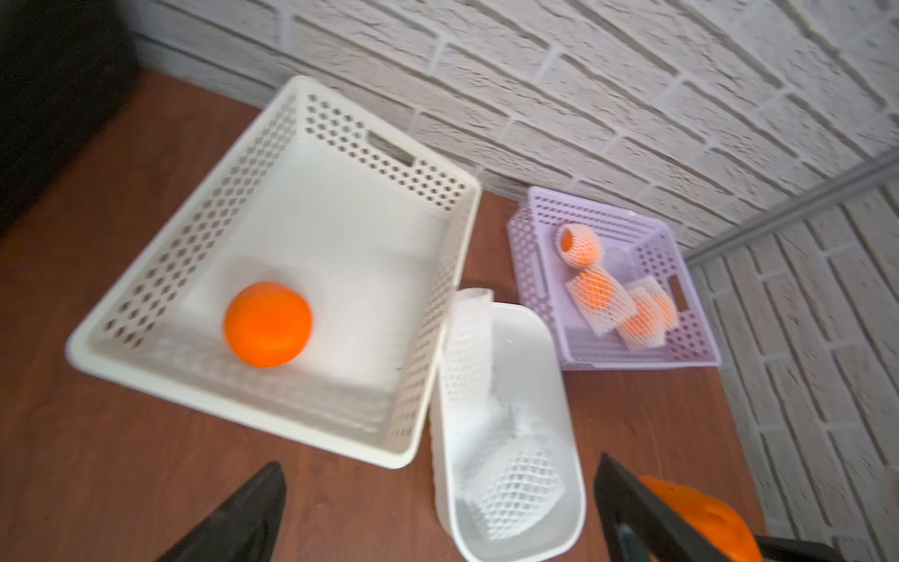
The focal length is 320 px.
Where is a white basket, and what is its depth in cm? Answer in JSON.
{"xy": [313, 213], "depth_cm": 40.4}
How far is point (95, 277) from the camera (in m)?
0.295
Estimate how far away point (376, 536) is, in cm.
31.2
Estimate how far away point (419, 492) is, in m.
0.340
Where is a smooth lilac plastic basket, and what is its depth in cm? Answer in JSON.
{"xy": [641, 250], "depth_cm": 62.5}
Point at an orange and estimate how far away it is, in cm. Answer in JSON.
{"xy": [267, 326], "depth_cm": 28.7}
